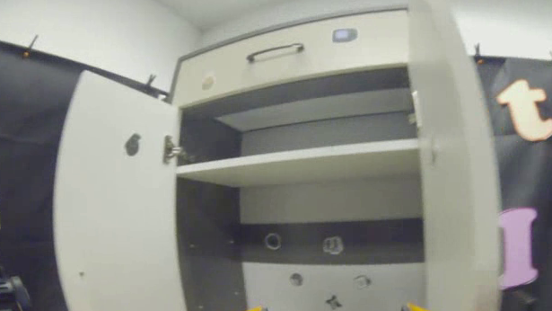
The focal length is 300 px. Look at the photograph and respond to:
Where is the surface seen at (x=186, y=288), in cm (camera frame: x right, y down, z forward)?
(-20.4, 30.1, 52.4)

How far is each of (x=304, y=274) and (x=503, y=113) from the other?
0.865 metres

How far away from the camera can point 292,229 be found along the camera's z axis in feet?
2.337

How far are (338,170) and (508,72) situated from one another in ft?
2.687

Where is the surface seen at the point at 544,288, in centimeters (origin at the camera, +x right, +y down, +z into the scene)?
(85.9, 46.0, 51.8)

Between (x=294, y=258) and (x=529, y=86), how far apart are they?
40.56 inches

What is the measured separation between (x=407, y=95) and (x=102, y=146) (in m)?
0.608

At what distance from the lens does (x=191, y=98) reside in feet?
2.061

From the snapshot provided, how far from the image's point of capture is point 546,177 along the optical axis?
60.9cm

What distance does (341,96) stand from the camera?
0.600 m

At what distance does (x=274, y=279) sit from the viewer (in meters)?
0.695

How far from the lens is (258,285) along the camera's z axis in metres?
0.711

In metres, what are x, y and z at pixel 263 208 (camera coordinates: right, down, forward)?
(-0.036, 0.160, 0.767)

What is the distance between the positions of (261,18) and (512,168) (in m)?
1.580

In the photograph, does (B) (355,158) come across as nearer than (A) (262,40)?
Yes

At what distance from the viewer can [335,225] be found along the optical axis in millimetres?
666

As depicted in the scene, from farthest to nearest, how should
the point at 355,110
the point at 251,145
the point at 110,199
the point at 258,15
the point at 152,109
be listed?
the point at 258,15
the point at 251,145
the point at 355,110
the point at 152,109
the point at 110,199

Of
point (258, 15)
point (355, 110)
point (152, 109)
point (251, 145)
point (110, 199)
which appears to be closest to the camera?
point (110, 199)

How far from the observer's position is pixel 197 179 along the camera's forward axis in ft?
2.128

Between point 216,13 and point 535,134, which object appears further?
point 216,13

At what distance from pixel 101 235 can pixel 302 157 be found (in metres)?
0.369

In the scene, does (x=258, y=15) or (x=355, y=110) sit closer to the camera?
(x=355, y=110)

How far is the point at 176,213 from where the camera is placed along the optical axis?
568mm
